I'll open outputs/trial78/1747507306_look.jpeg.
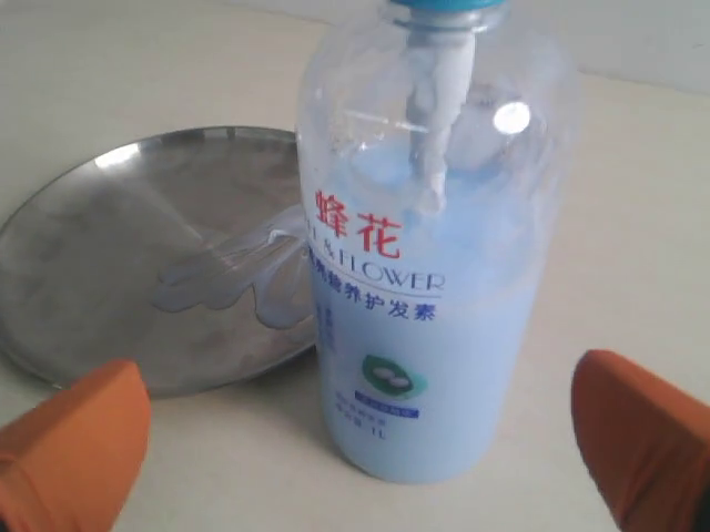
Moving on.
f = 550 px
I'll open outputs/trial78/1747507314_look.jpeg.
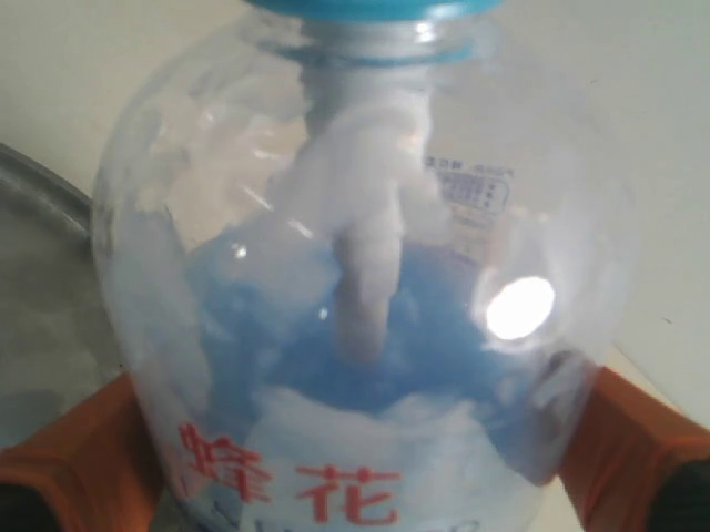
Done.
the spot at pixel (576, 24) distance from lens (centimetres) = 33.7
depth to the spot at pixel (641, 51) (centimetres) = 32.6
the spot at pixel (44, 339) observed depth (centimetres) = 21.2
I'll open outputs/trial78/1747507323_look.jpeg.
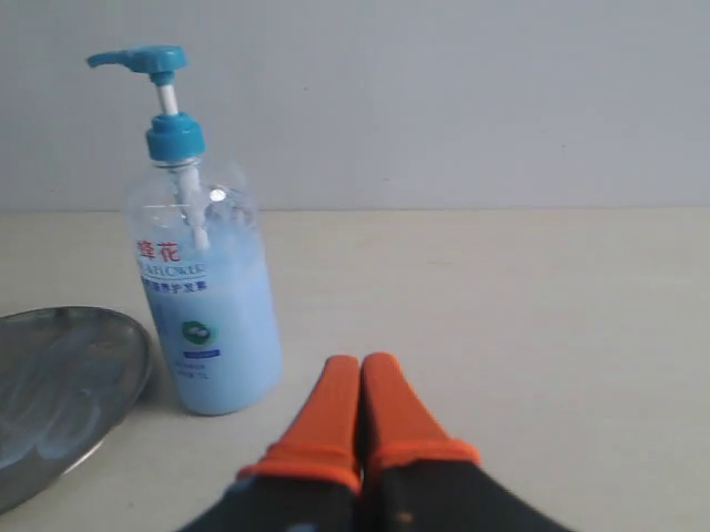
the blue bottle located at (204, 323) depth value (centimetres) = 37.0
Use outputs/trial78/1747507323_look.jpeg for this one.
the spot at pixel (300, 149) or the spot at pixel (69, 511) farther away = spot at pixel (300, 149)
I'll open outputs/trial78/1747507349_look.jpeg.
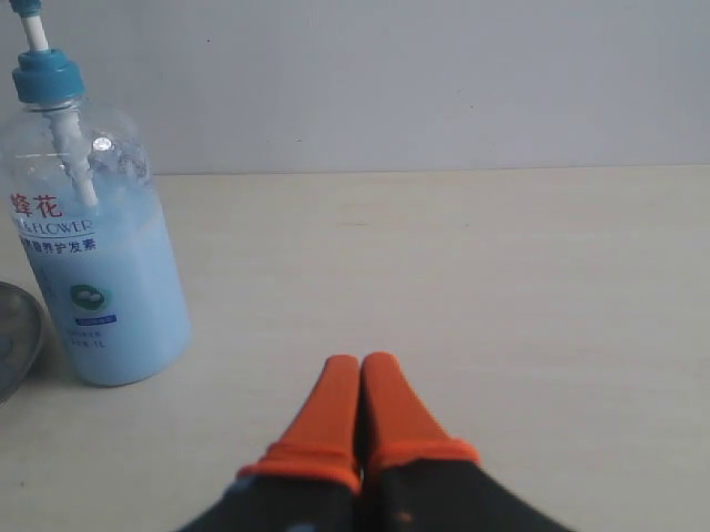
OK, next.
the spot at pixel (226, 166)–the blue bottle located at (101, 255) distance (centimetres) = 38.4
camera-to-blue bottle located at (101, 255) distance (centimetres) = 33.4
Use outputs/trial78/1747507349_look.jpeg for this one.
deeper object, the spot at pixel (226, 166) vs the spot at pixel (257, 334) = spot at pixel (226, 166)
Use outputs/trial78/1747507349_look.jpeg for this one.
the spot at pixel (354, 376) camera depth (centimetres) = 10.4
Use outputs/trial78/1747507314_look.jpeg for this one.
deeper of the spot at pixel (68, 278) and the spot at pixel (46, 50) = spot at pixel (46, 50)
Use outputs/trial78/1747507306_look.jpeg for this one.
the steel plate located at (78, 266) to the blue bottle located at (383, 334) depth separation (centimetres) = 17.4
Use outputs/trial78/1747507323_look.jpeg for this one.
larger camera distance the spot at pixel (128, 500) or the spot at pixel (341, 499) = spot at pixel (128, 500)
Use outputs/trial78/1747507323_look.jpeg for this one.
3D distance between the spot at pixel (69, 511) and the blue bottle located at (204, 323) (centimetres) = 14.3
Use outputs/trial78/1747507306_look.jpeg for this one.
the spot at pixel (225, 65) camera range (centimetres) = 60.6
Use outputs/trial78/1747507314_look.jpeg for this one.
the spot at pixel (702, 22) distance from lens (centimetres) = 30.5
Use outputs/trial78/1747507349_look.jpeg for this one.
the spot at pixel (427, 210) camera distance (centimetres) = 59.2
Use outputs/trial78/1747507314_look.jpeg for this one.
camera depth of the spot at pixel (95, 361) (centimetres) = 21.7
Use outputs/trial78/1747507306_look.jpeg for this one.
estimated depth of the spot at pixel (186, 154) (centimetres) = 45.7
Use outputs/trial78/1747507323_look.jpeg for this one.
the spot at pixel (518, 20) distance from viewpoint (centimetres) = 57.3
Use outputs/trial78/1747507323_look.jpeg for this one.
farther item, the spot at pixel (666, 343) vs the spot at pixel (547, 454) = spot at pixel (666, 343)
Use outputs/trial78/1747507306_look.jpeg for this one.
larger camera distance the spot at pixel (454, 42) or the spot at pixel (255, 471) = spot at pixel (454, 42)
